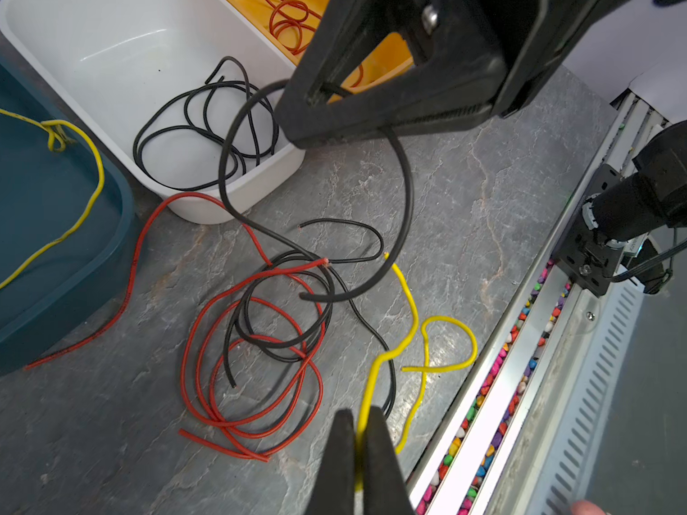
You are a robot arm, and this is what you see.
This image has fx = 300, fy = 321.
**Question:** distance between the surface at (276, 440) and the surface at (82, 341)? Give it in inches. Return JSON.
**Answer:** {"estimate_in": 6.3}

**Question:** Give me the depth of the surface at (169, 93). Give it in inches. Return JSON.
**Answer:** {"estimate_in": 12.5}

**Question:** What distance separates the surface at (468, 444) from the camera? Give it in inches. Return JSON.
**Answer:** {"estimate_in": 10.4}

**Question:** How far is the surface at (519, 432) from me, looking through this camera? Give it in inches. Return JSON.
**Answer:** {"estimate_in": 10.8}

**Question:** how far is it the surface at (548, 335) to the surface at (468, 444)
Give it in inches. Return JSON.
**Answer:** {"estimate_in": 5.7}

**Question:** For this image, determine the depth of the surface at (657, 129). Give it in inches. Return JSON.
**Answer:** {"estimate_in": 19.5}

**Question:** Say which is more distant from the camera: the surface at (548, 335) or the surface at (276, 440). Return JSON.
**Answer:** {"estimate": "surface at (548, 335)"}

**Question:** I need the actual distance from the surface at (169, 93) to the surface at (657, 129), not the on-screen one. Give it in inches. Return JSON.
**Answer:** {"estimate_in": 29.0}

